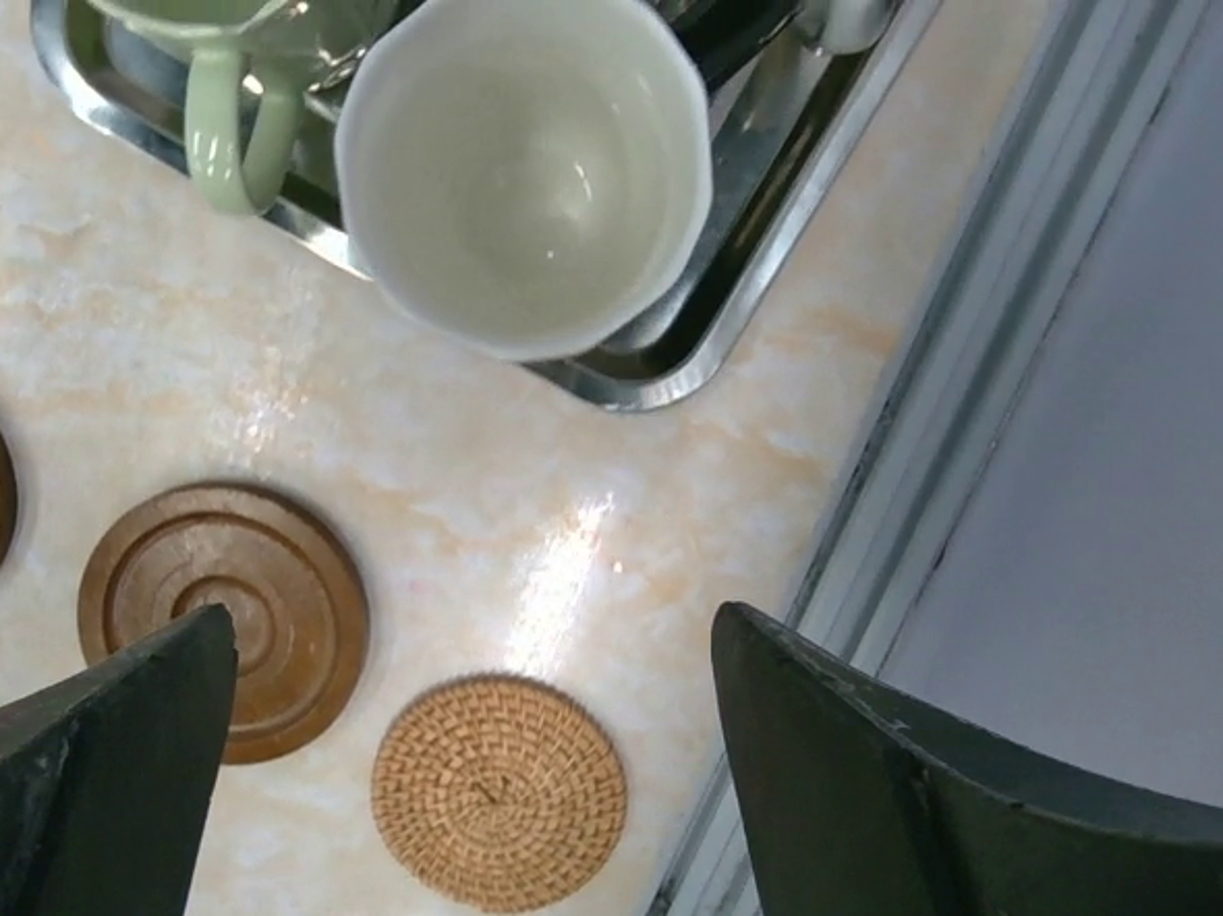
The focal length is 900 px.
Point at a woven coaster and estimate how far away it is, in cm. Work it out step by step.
Location: (498, 771)
Edge pixels: (386, 735), (612, 848)
Size in the image = √((612 - 386)² + (848 - 735)²) = 253 px
Real size ≈ 9.9 cm
Depth = focal length · real size / size in the image = 900 · 9.9 / 253 = 35.2 cm
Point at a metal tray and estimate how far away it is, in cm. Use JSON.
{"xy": [797, 108], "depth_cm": 29.7}
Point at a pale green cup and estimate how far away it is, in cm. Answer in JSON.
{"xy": [291, 42], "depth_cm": 24.0}
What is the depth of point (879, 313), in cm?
30.9
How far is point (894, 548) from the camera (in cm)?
33.1
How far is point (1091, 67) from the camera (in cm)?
29.9
